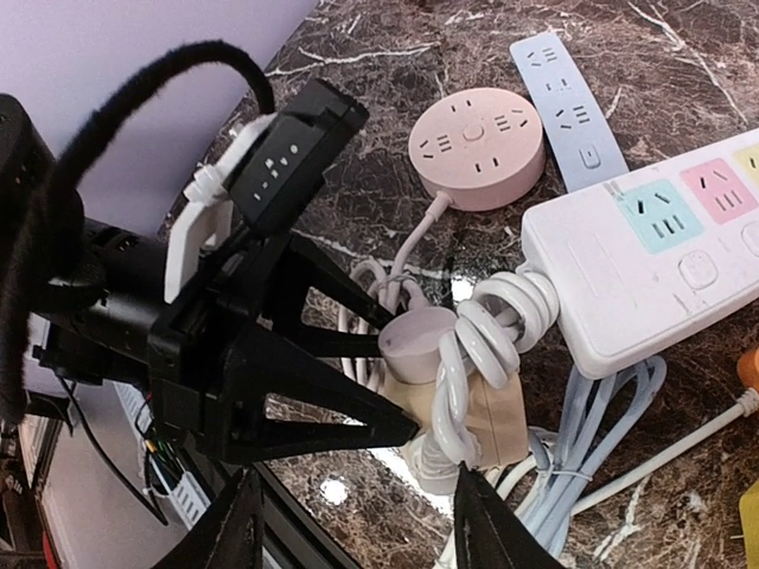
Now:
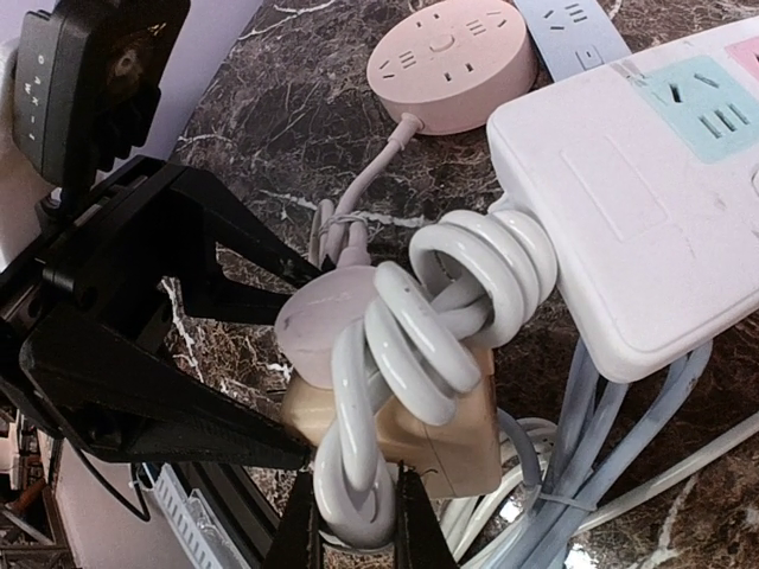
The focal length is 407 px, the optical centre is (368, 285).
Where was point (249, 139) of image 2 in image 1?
hidden
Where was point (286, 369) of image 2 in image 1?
hidden
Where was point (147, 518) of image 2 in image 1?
[166, 522]
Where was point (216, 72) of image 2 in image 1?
[237, 105]
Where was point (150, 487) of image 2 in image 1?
[165, 494]
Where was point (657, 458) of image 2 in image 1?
[623, 457]
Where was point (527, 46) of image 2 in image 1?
[541, 146]
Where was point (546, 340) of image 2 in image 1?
[542, 371]
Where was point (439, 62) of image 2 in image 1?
[471, 151]
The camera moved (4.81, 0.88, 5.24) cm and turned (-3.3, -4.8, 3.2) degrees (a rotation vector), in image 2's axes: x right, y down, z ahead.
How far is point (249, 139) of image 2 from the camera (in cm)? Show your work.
Same point in image 1: hidden, so can't triangulate
Estimated depth: about 36.5 cm
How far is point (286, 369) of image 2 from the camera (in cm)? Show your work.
Same point in image 1: hidden, so can't triangulate
Estimated depth: about 26.1 cm
